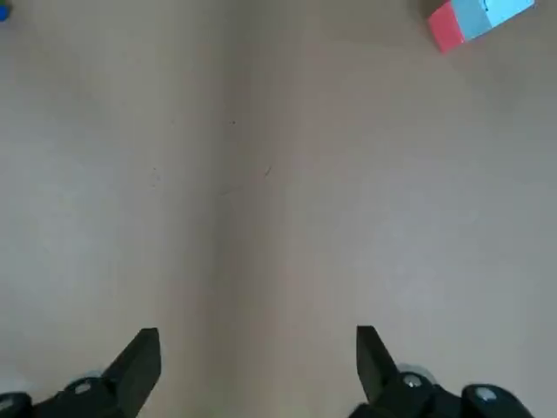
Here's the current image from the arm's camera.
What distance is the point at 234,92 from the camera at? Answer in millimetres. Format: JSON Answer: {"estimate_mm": 543}
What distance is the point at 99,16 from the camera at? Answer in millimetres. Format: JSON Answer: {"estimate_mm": 519}
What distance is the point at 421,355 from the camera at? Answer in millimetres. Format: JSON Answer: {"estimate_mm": 614}
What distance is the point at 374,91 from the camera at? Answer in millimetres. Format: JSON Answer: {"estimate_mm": 541}
